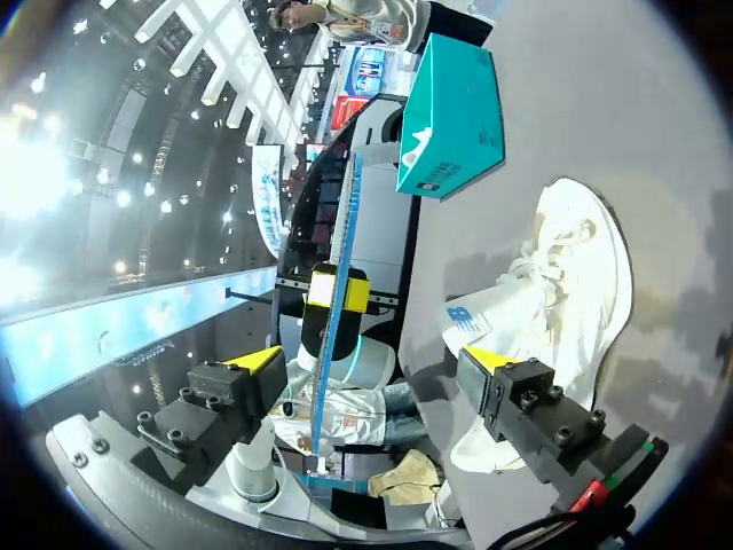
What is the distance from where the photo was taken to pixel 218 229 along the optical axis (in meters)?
5.689

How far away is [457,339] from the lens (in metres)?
0.151

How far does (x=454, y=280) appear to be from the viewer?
0.545m

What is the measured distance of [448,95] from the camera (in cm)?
33.5

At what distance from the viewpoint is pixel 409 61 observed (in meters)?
4.519

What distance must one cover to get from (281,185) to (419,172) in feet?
21.934

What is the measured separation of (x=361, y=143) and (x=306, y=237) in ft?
4.139

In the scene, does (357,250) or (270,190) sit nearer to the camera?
(357,250)

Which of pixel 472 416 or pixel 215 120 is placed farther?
pixel 215 120

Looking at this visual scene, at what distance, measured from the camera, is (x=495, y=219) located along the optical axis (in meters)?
0.383

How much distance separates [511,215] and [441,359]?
36.4 centimetres

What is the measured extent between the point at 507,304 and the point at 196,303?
22.503 feet

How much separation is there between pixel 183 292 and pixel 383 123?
570.6 centimetres

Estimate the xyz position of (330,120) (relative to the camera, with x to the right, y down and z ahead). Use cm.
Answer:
(-123.6, -426.1, 628.5)

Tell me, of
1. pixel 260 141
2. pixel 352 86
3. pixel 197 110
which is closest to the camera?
pixel 197 110

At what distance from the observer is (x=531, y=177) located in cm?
27.6

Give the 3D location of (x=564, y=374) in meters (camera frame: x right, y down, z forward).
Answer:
(0.141, 0.081, 0.123)

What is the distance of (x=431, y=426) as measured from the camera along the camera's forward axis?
0.481 m

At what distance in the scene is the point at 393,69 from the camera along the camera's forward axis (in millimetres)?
4899

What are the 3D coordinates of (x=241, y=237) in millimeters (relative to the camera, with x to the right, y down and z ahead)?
(-3871, -777, 6443)

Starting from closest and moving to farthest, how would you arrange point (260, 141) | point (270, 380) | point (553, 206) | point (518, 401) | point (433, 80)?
point (518, 401) → point (270, 380) → point (553, 206) → point (433, 80) → point (260, 141)

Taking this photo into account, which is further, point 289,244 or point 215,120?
point 215,120

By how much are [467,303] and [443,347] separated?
1.367 ft
